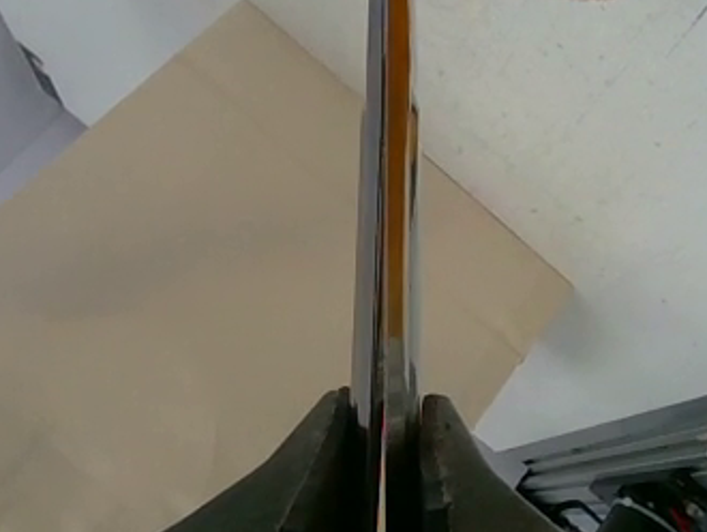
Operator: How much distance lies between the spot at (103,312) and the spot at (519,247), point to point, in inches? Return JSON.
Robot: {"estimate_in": 9.6}
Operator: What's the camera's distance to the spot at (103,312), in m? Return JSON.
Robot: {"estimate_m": 0.469}
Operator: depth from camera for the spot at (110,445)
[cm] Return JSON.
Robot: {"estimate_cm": 44.9}
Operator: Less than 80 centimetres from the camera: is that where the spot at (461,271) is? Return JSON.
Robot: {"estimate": true}
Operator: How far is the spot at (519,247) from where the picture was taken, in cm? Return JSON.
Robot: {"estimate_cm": 50.8}
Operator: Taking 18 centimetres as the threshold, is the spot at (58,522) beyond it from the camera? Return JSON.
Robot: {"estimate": true}
